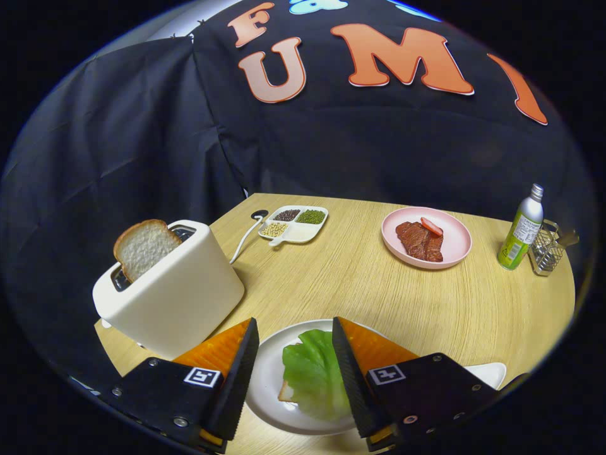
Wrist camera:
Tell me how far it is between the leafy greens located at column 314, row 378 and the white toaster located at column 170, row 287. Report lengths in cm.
approximately 20.8 cm
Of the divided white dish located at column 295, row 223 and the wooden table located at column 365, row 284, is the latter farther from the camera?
no
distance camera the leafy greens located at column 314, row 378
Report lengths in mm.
approximately 168 mm
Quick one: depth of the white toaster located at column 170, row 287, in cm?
approximately 20.5 cm
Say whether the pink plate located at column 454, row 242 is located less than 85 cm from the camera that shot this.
yes
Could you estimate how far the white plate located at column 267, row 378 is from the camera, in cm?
approximately 19.2 cm
